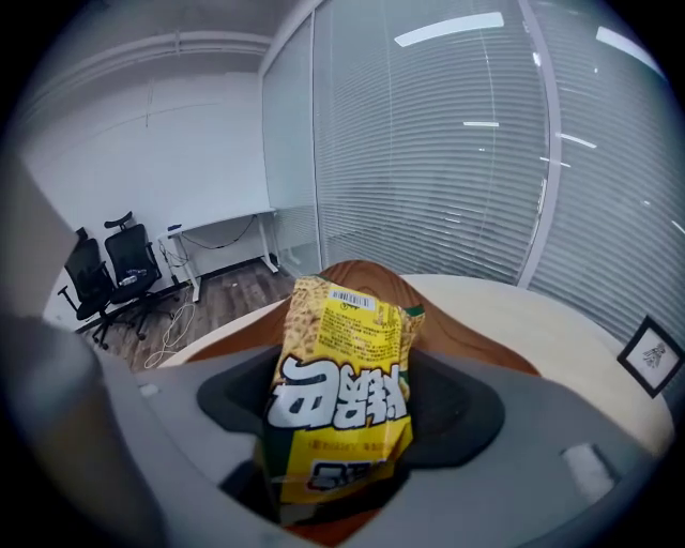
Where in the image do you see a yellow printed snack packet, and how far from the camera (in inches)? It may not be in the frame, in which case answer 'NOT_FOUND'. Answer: (340, 396), 2.6 inches
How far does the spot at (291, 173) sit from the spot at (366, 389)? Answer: 55.9 inches
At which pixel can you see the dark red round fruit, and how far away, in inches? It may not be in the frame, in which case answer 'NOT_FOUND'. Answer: NOT_FOUND
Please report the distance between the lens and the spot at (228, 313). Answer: 48.9 inches
